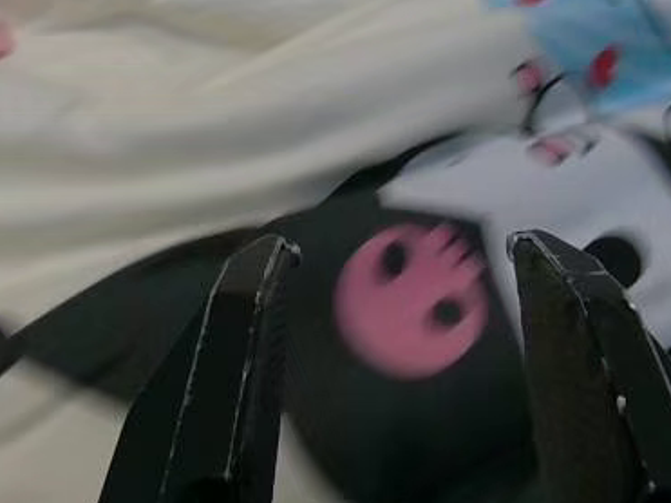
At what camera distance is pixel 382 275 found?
198 mm

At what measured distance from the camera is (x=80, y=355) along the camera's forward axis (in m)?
0.19

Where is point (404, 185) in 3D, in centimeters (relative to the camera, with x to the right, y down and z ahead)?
(2.0, -1.9, 21.4)

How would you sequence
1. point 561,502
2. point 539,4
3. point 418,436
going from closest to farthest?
point 561,502 < point 418,436 < point 539,4

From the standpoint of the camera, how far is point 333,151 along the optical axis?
8.90 inches

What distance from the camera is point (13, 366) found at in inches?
7.48

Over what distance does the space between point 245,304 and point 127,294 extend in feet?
0.41

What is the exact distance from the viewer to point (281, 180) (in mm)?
221

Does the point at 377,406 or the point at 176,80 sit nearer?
the point at 377,406

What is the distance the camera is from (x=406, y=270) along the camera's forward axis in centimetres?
19.9

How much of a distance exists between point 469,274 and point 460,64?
0.07 metres

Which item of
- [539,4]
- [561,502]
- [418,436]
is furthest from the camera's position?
[539,4]

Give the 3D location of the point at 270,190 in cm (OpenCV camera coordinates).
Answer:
(-1.9, -1.8, 22.1)

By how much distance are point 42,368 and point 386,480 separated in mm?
88

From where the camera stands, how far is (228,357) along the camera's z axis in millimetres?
80

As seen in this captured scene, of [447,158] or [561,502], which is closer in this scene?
[561,502]

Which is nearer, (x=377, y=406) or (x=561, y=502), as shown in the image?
(x=561, y=502)

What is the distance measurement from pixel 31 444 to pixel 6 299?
40 mm

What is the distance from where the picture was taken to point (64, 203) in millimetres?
212

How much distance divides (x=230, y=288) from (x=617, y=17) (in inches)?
7.75

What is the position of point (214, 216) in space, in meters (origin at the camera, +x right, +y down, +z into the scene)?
(-0.035, -0.010, 0.218)

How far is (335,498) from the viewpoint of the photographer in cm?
18.2

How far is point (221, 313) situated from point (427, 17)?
0.19 meters
